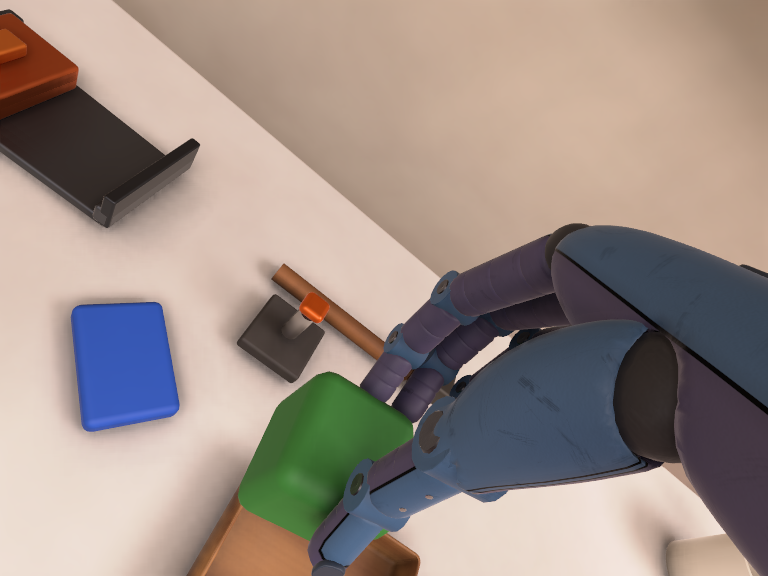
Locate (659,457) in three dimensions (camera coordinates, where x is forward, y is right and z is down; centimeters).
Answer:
(7.9, 4.6, 2.8)

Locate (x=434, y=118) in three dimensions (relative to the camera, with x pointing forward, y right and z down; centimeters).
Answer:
(93.8, 10.1, -33.8)

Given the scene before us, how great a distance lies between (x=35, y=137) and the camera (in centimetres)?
37.9

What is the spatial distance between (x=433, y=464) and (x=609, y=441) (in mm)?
46

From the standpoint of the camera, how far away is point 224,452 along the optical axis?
35.6cm

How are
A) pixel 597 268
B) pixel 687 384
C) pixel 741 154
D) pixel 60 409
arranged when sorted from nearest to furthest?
1. pixel 687 384
2. pixel 597 268
3. pixel 60 409
4. pixel 741 154

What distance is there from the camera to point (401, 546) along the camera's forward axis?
0.365m

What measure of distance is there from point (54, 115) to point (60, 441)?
27.3 centimetres

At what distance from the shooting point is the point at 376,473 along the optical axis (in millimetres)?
139

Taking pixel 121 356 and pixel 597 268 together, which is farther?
pixel 121 356

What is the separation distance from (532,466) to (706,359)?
0.039 meters

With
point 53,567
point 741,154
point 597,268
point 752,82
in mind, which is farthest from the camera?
point 741,154

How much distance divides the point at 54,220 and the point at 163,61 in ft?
0.812

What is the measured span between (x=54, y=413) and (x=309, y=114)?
2.793ft

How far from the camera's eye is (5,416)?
292 mm

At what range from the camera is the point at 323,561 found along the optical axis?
14.8 cm

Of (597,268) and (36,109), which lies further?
(36,109)

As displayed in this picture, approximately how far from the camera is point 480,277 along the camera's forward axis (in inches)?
6.21

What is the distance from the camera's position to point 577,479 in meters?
0.091

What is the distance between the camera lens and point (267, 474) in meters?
0.164

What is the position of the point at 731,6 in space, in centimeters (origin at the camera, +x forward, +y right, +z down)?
(68.9, 51.0, -41.3)

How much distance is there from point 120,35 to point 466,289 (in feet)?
1.733

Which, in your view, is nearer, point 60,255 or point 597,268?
point 597,268
